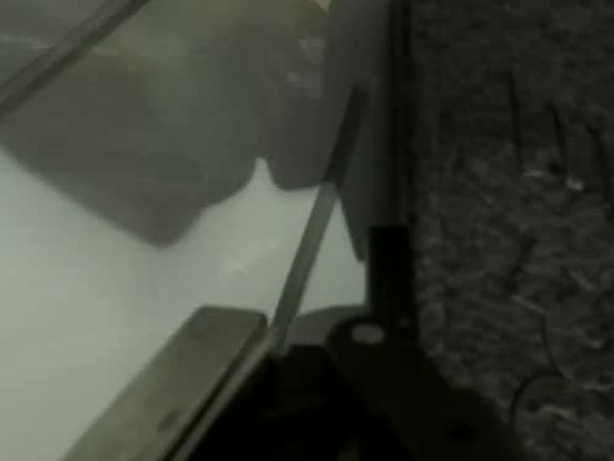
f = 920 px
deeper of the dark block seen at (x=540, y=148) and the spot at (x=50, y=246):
the spot at (x=50, y=246)
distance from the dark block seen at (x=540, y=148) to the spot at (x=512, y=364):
37 millimetres
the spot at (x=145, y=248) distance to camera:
189 millimetres
